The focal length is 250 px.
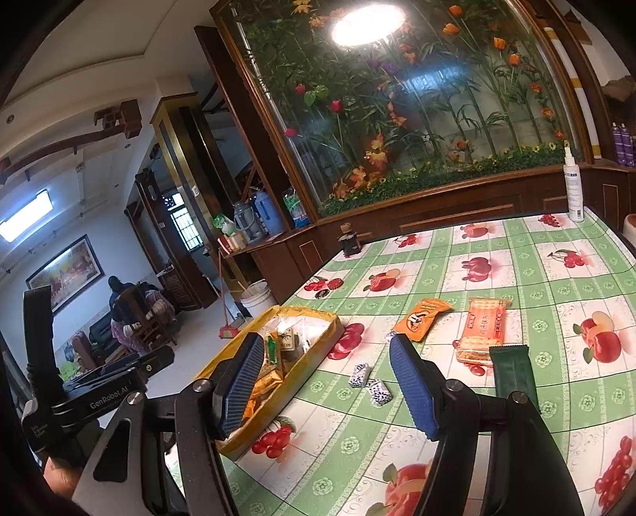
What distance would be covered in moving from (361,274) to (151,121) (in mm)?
2882

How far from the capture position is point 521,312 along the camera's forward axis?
0.262 m

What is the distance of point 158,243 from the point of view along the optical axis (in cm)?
404.5

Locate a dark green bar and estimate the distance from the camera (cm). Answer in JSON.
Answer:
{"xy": [513, 369], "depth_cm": 18.8}

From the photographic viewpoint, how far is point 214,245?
7.536 feet

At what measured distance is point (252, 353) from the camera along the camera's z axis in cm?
10.2

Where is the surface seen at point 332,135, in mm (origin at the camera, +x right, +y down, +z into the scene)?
(51, -846, 1331)

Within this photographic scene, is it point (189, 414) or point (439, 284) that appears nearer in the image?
point (189, 414)

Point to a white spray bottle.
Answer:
(572, 187)

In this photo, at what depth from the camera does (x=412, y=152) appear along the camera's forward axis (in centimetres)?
117.2

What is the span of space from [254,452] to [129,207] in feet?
17.584

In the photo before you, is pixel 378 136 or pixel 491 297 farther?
pixel 378 136

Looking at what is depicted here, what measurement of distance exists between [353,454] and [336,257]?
2.031 feet

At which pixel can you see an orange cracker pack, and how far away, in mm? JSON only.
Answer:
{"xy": [483, 330], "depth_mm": 255}

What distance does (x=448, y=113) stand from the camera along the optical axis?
3.145 feet

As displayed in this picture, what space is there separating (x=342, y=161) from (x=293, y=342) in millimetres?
1310

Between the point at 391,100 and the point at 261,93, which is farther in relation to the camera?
the point at 261,93

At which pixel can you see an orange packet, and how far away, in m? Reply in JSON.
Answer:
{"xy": [423, 320], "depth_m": 0.336}

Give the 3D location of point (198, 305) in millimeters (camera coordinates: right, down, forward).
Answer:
(-2135, 533, 3728)

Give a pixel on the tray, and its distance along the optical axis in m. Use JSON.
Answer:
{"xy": [318, 349], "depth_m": 0.369}

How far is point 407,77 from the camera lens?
922mm

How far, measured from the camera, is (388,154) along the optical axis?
1234 millimetres
